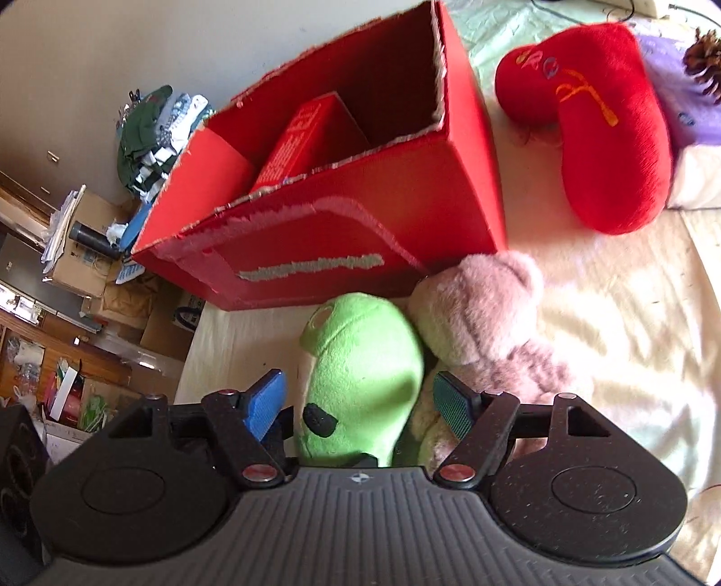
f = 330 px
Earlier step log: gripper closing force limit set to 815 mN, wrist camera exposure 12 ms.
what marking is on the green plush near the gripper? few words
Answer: a black patch
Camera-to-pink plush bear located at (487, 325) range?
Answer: 0.148 meters
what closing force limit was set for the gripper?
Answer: 815 mN
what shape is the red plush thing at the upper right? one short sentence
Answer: It's bent, with two rounded, puffy lobes.
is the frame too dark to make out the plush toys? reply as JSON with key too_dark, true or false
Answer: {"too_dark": false}
